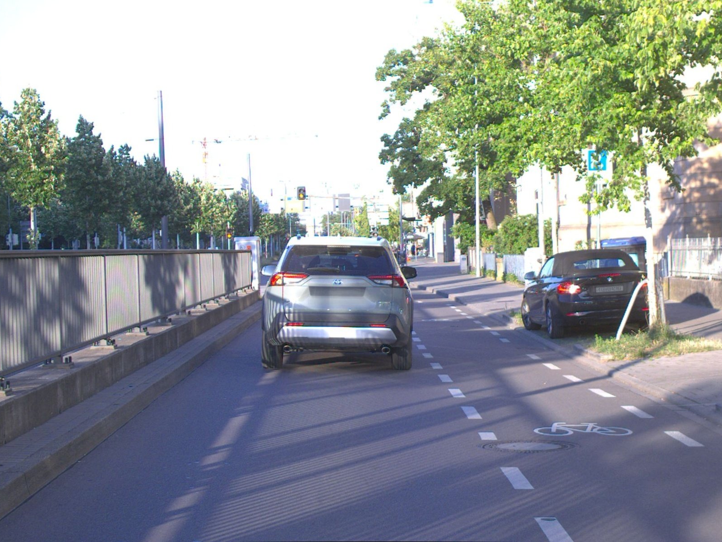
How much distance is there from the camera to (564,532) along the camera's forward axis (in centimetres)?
833

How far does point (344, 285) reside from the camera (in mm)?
17782

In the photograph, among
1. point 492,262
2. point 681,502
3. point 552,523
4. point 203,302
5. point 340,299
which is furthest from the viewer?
point 492,262

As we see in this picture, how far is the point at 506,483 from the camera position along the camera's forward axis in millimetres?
9957

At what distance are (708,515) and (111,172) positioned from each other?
49.6 m

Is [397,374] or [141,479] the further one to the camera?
[397,374]

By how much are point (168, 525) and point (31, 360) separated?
3.70 metres

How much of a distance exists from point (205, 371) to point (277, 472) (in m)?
8.13

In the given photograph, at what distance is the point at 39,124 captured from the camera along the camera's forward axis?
46843mm

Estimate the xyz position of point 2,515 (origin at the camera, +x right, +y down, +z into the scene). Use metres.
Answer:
(-1.92, 1.29, 8.27)

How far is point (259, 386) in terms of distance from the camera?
1660cm

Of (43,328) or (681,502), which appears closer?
(681,502)

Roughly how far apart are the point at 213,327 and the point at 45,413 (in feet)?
40.6

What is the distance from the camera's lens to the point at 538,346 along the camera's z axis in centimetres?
2435

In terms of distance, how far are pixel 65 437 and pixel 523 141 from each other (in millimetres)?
20657

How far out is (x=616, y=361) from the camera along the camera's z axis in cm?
1992

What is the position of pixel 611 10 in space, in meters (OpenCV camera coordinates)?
(3.37, -3.47, 20.74)

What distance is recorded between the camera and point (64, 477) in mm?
9946

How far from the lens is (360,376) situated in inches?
717

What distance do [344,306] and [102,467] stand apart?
7.55 m

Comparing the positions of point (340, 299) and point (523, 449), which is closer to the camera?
point (523, 449)

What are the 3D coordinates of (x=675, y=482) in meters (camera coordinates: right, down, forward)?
(2.04, 1.36, 10.01)

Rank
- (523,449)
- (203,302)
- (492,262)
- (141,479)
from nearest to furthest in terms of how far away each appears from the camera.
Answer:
(141,479) → (523,449) → (203,302) → (492,262)
